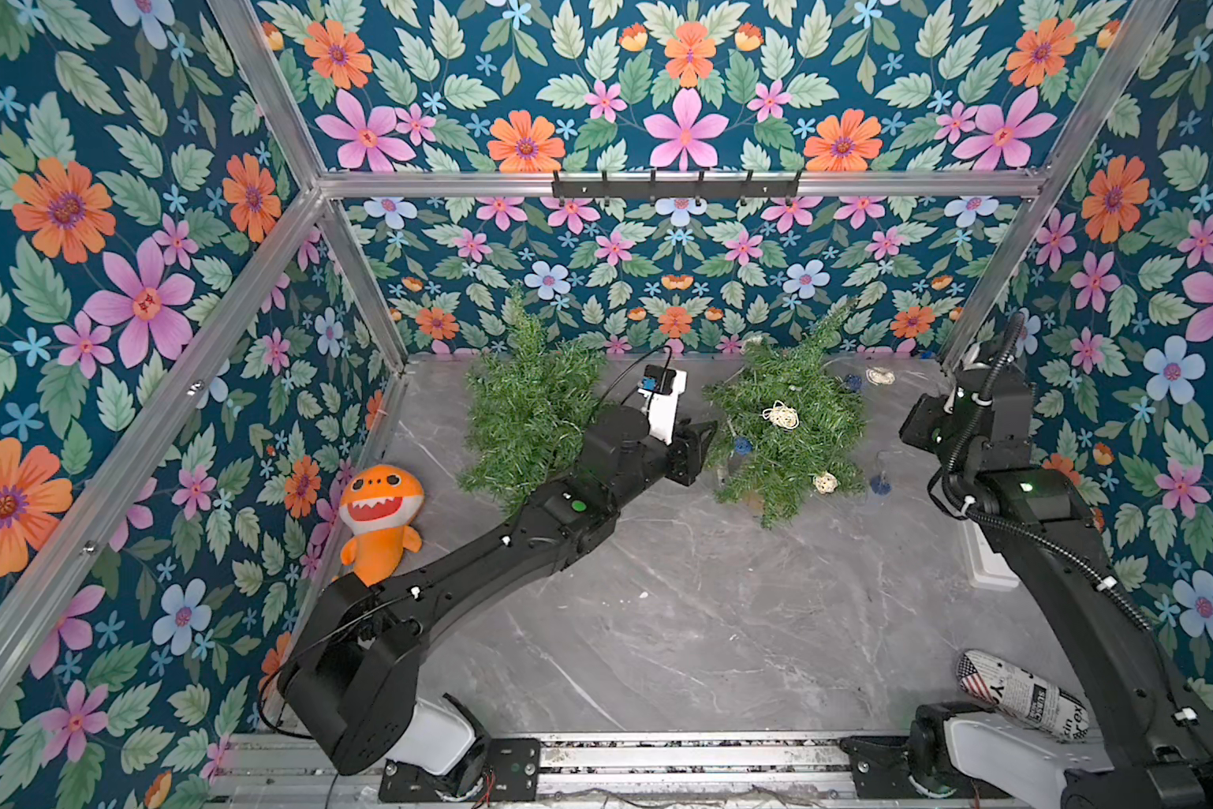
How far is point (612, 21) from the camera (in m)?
0.777
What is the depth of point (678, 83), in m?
0.842
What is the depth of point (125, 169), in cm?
63.1
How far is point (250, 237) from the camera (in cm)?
82.4
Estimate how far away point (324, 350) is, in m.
1.018
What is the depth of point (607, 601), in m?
0.898
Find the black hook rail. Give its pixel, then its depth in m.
(653, 189), 0.929 m
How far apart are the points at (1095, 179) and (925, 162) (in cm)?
24.1
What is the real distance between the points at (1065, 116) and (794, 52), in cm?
44.4
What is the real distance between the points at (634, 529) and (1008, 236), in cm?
84.1
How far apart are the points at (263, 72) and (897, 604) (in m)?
1.210
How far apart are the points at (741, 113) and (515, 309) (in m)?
0.560
